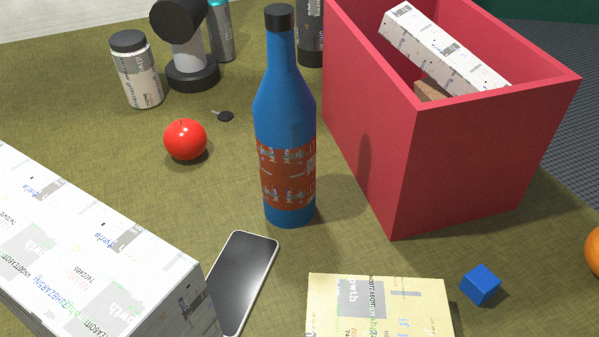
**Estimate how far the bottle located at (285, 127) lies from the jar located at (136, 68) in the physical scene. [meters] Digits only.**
0.410

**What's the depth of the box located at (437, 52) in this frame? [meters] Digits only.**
0.526

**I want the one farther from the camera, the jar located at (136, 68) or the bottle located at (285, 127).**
jar

